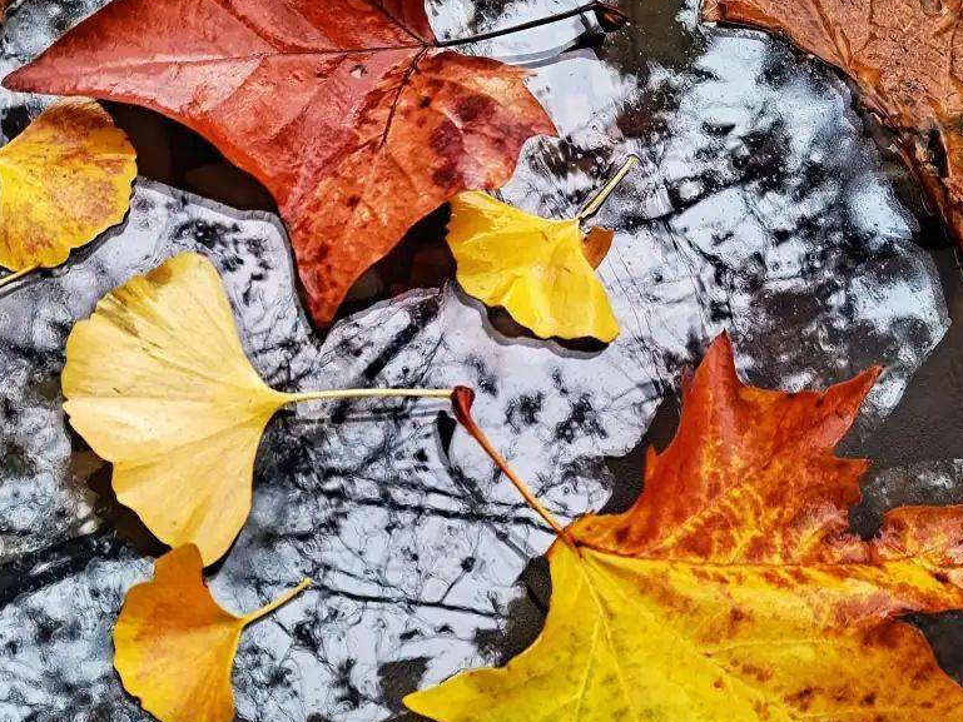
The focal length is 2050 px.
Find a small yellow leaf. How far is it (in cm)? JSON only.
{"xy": [173, 404], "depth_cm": 44.5}
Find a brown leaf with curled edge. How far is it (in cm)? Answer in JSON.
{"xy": [879, 41], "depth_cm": 49.1}
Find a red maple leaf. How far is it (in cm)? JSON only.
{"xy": [302, 63], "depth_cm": 45.8}
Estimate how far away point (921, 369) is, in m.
0.478
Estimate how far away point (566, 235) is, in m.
0.465
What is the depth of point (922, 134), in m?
0.488
